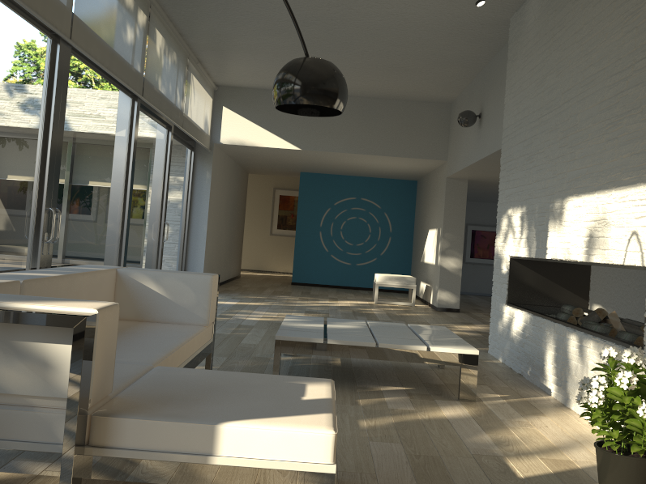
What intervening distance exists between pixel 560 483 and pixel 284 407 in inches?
52.3

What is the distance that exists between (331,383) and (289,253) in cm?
1511

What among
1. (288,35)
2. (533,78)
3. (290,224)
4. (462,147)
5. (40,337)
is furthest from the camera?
(290,224)

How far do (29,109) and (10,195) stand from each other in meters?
0.56

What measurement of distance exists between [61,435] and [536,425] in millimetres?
2649

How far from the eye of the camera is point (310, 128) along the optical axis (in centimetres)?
1047

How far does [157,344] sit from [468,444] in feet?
4.90

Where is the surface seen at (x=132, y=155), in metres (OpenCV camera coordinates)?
(-1.74, -0.79, 6.56)

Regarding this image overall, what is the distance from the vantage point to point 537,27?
18.2 ft

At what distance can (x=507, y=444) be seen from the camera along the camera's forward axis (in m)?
3.41

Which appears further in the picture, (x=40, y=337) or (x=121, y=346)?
(x=121, y=346)

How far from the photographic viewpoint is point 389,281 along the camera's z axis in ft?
36.0

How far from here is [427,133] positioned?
412 inches

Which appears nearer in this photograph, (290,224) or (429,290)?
(429,290)

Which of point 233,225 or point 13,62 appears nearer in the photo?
point 13,62

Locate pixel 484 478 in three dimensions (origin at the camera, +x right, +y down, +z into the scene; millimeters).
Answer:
(637, 935, 2878)

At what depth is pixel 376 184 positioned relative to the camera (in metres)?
13.9

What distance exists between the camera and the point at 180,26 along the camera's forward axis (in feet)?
24.8

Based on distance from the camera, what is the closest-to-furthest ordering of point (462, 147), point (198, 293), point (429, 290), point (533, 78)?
point (198, 293)
point (533, 78)
point (462, 147)
point (429, 290)

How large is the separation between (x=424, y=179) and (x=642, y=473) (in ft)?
34.1

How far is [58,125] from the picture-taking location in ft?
15.5

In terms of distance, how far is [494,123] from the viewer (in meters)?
7.58

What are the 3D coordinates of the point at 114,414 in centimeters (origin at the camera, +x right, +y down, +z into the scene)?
(-57, 48, 201)
